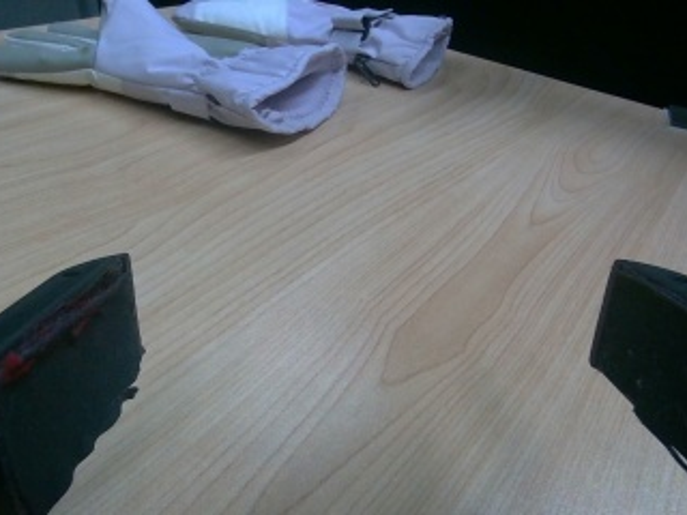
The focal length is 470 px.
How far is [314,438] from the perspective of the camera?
13.6cm

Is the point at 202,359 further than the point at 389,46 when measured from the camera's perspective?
No

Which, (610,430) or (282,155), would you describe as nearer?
(610,430)

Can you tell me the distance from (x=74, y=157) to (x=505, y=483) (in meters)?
0.252

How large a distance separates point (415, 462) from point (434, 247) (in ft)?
0.342

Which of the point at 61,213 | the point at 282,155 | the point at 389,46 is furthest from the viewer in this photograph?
the point at 389,46

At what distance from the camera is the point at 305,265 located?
0.196m

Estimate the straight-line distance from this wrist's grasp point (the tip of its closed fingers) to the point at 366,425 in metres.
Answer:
0.051

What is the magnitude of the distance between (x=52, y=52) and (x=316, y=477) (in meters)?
0.326

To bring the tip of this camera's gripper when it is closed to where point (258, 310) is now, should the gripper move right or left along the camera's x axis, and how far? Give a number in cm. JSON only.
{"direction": "left", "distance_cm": 3.6}

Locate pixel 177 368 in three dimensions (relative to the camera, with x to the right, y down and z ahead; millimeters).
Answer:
(-54, 36, 149)

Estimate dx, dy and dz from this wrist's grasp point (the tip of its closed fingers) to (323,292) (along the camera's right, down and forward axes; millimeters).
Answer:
(-13, 6, 70)

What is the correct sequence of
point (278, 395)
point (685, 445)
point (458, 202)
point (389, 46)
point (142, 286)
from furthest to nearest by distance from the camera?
point (389, 46)
point (458, 202)
point (142, 286)
point (278, 395)
point (685, 445)

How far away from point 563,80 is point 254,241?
0.374 meters

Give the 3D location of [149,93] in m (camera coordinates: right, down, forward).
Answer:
(-0.120, -0.101, 0.281)

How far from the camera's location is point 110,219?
20.7 centimetres

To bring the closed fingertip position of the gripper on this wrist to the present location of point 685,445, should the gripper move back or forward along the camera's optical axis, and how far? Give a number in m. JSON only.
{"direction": "back", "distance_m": 0.041}

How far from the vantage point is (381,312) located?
17.8 centimetres

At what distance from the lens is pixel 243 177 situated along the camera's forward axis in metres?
0.246

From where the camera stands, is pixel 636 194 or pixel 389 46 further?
pixel 389 46

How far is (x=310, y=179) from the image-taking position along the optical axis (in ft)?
0.825

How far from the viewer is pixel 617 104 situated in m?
0.381

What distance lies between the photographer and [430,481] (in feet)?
0.424

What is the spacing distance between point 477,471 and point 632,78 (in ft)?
1.325

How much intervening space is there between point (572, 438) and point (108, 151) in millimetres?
257

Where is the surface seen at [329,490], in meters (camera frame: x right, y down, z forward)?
(-0.004, 0.063, 0.125)

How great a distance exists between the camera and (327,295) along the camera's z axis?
0.601 ft
